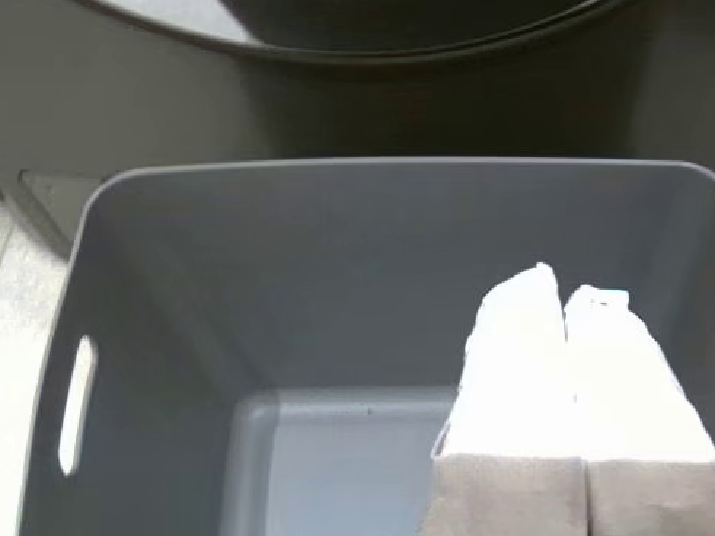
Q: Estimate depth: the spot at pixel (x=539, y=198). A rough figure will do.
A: Seen from the camera, the spot at pixel (x=539, y=198) lies at a depth of 56 cm.
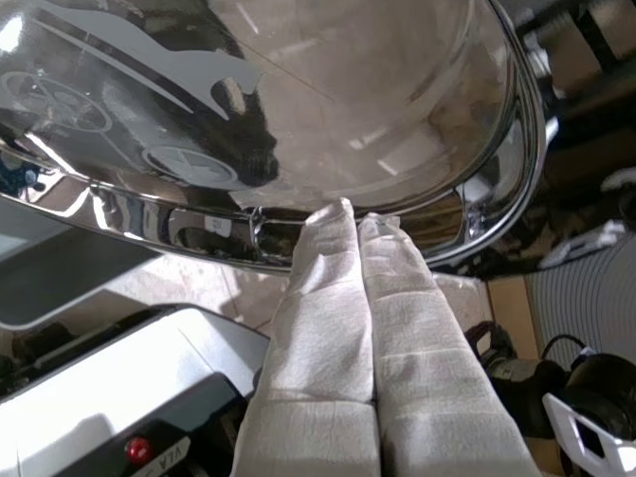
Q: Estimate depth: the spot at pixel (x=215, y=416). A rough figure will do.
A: Seen from the camera, the spot at pixel (x=215, y=416) lies at a depth of 73 cm.
